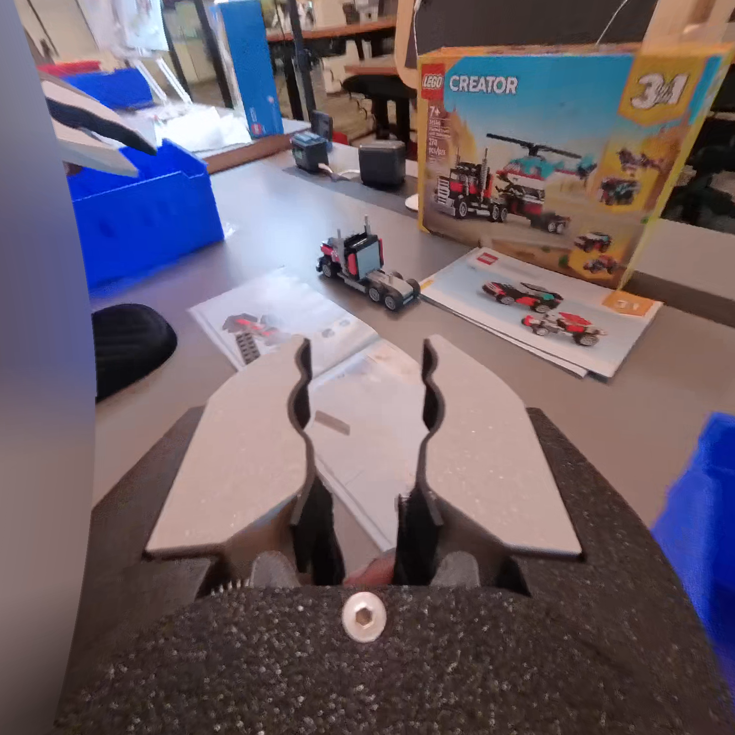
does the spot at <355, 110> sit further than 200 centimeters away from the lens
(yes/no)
Yes
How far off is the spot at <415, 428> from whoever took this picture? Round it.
28 centimeters
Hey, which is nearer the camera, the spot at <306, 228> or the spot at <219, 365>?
The spot at <219, 365>
